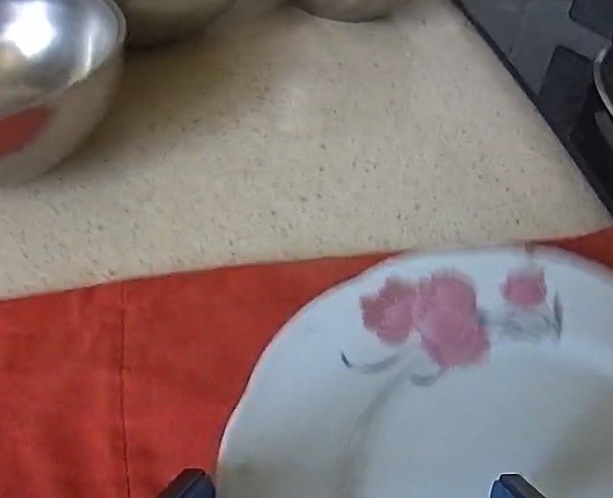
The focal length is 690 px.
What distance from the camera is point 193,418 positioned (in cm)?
19.3

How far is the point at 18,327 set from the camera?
212 millimetres

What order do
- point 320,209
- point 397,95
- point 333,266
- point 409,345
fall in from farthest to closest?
1. point 397,95
2. point 320,209
3. point 333,266
4. point 409,345

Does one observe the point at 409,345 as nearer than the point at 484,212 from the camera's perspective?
Yes

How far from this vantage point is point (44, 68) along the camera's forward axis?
267mm

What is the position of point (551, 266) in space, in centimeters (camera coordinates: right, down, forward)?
(7.5, 0.4, 20.5)

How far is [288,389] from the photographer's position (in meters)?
0.163

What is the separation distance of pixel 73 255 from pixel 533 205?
18.9cm

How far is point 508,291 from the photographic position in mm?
198

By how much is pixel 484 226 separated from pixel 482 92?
0.107 m

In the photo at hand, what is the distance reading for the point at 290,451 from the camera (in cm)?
15.4

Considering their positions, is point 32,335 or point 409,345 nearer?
point 409,345

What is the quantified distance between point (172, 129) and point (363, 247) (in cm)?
10.2

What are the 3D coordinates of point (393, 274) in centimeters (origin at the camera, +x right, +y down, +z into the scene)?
(2.5, 0.7, 19.6)

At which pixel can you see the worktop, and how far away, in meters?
[268, 147], 0.294 meters

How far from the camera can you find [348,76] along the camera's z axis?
34.2 centimetres

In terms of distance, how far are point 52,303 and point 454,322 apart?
0.424 ft

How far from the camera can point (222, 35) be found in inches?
14.02
